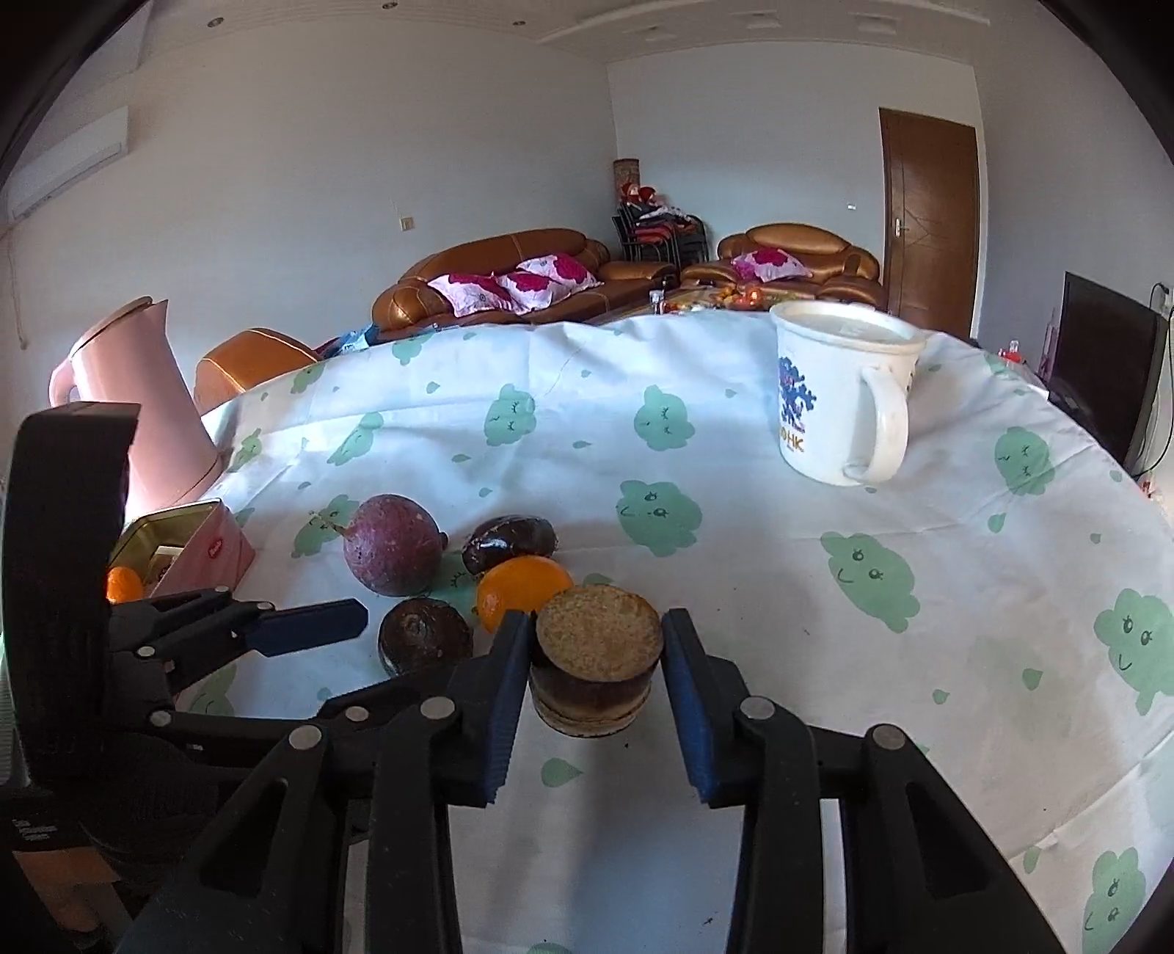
Which would the camera see as farther away: the purple round fruit near 393,544 or the short brown cylinder near 596,650? Format: JSON Answer: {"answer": "purple round fruit"}
How do the white mug and the dark round fruit near 422,634 compare, which is closer to the camera? Format: JSON Answer: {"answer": "dark round fruit"}
Is the short brown cylinder near 596,650's width bigger than 2 cm? Format: JSON Answer: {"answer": true}
